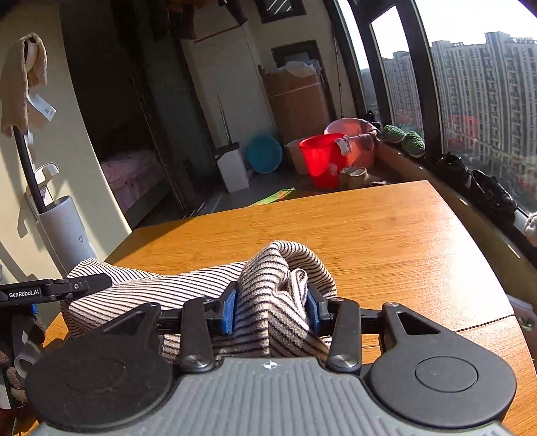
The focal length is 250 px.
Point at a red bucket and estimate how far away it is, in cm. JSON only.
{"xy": [325, 161], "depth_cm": 156.2}
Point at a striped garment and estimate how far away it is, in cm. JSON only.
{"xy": [271, 318], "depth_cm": 9.9}
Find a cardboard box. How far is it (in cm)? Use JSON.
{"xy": [297, 102], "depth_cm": 194.9}
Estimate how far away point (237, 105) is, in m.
2.20
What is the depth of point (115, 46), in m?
1.19
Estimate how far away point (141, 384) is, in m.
0.04
